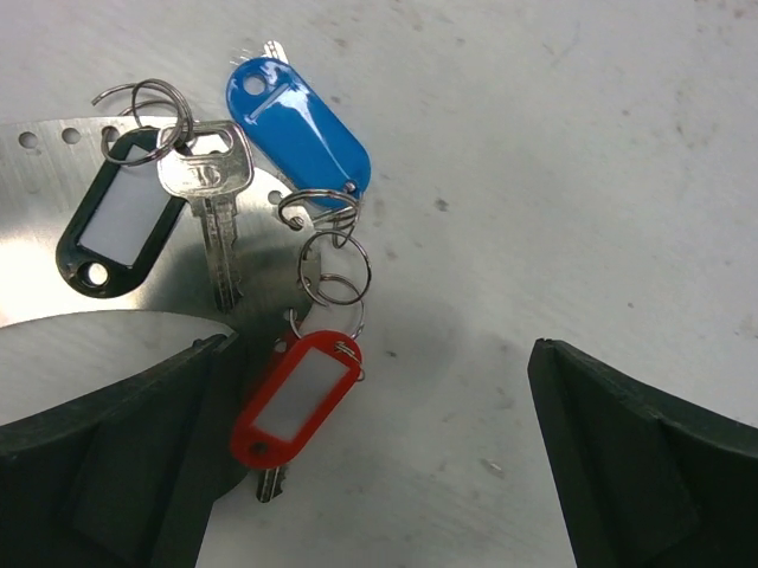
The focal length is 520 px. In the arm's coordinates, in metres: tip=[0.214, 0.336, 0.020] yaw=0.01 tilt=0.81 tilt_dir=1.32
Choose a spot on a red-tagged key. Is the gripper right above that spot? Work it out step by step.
Red-tagged key: at (314, 375)
Going straight down, the gripper lands at: (375, 336)
Offset right in the picture ≈ -0.021 m
Offset up in the picture ≈ -0.007 m
Picture right, in the arm's axes = (cos(yaw), sin(yaw)) = (cos(0.01), sin(0.01)) = (1.000, 0.010)
Picture up, in the arm's axes = (-sin(yaw), cos(yaw)) = (-0.010, 1.000)
Move = offset right × picture right + offset up × picture up = -0.021 × (1.000, 0.010) + (-0.007) × (-0.010, 1.000) = (-0.021, -0.007) m
Goal = tip + move = (0.214, 0.336) + (-0.021, -0.007) = (0.193, 0.329) m
Distance to move = √((-0.021)² + (-0.007)²) = 0.022 m
Lined up (within 0.02 m)? 0.022 ≥ 0.02, so no
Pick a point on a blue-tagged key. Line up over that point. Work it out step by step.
Blue-tagged key: at (297, 130)
Going straight down, the gripper lands at: (375, 336)
Offset right in the picture ≈ -0.023 m
Offset up in the picture ≈ 0.061 m
Picture right, in the arm's axes = (cos(yaw), sin(yaw)) = (cos(0.01), sin(0.01)) = (1.000, 0.010)
Picture up, in the arm's axes = (-sin(yaw), cos(yaw)) = (-0.010, 1.000)
Move = offset right × picture right + offset up × picture up = -0.023 × (1.000, 0.010) + 0.061 × (-0.010, 1.000) = (-0.024, 0.061) m
Goal = tip + move = (0.214, 0.336) + (-0.024, 0.061) = (0.190, 0.397) m
Distance to move = √((-0.024)² + 0.061²) = 0.066 m
Lined up to begin with (within 0.02 m)? 0.066 ≥ 0.02, so no
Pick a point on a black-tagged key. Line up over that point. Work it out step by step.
Black-tagged key: at (126, 215)
Going straight down, the gripper lands at: (375, 336)
Offset right in the picture ≈ -0.070 m
Offset up in the picture ≈ 0.038 m
Picture right, in the arm's axes = (cos(yaw), sin(yaw)) = (cos(0.01), sin(0.01)) = (1.000, 0.010)
Picture up, in the arm's axes = (-sin(yaw), cos(yaw)) = (-0.010, 1.000)
Move = offset right × picture right + offset up × picture up = -0.070 × (1.000, 0.010) + 0.038 × (-0.010, 1.000) = (-0.070, 0.037) m
Goal = tip + move = (0.214, 0.336) + (-0.070, 0.037) = (0.144, 0.373) m
Distance to move = √((-0.070)² + 0.037²) = 0.079 m
Lined up to begin with (within 0.02 m)? 0.079 ≥ 0.02, so no
